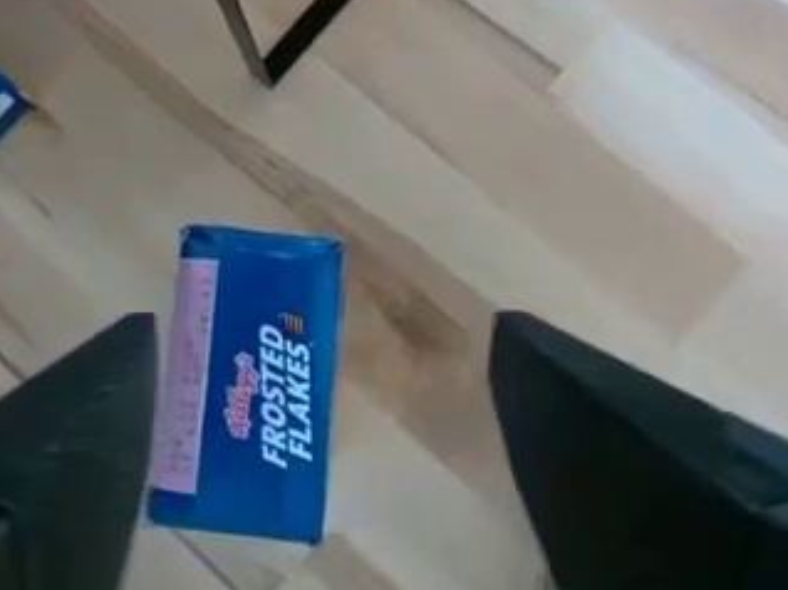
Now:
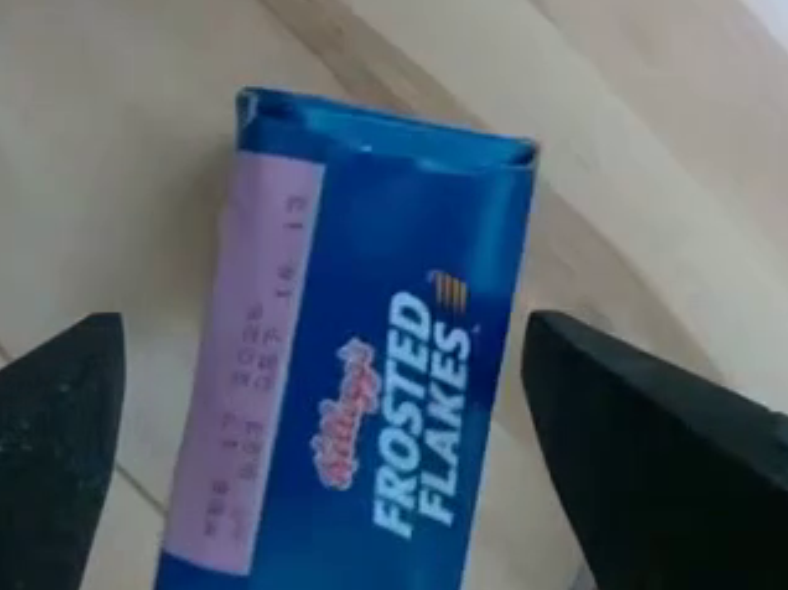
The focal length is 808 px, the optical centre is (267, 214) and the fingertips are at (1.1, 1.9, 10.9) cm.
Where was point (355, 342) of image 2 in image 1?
[242, 354]
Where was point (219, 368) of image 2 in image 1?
[173, 375]
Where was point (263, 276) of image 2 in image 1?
[193, 323]
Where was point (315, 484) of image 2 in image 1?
[228, 436]
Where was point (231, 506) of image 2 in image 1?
[184, 453]
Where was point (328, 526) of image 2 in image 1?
[238, 462]
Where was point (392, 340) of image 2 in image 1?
[263, 352]
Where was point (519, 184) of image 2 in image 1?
[335, 260]
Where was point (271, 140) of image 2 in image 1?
[194, 250]
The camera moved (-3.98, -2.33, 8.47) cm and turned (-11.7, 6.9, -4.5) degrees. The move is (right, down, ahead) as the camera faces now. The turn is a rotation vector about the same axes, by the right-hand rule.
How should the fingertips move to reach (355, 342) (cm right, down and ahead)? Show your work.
Same point in image 1: (242, 354)
Lens distortion: small
Without the rotation = (242, 354) rotated by (11.7, -6.9, 4.5) degrees = (140, 182)
Parallax in x = 140 - 355 = -215 px
Pixels from centre = 140 - 267 = -127 px
Depth = (focal length · move right - pixels from centre · move ahead) / parallax = (808 · (-3.98) - (-127) · 8.47) / (-215) = (-3215.84 - (-1075.69)) / (-215) = -2140.15 / (-215) = 10.0 cm
Right of the camera = (x - centre x) · depth / focal length = (355 - 267) · 10.0 / 808 = 1.1 cm
Down from the camera = (y - centre y) · depth / focal length = (342 - 214) · 10.0 / 808 = 1.6 cm
From the fingertips = (right, down, depth) - fingertips = (1.1, 1.6, 10.0) - (1.1, 1.9, 10.9) = (0.0, -0.3, -0.9) cm
Is that point where the fingertips would close? yes
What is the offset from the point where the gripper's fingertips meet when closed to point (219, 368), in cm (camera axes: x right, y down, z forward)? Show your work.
Same point in image 1: (173, 375)
Lens distortion: small
Without the rotation = (173, 375) rotated by (11.7, -6.9, 4.5) degrees = (69, 198)
Parallax in y = 198 - 368 = -170 px
Pixels from centre = 198 - 214 = -16 px
Depth = (focal length · move down - pixels from centre · move ahead) / parallax = (808 · (-2.33) - (-16) · 8.47) / (-170) = (-1882.64 - (-135.52)) / (-170) = -1747.12 / (-170) = 10.3 cm
Right of the camera = (x - centre x) · depth / focal length = (219 - 267) · 10.3 / 808 = -0.6 cm
Down from the camera = (y - centre y) · depth / focal length = (368 - 214) · 10.3 / 808 = 2.0 cm
From the fingertips = (right, down, depth) - fingertips = (-0.6, 2.0, 10.3) - (1.1, 1.9, 10.9) = (-1.7, 0.1, -0.6) cm
Is that point where the fingertips would close? yes
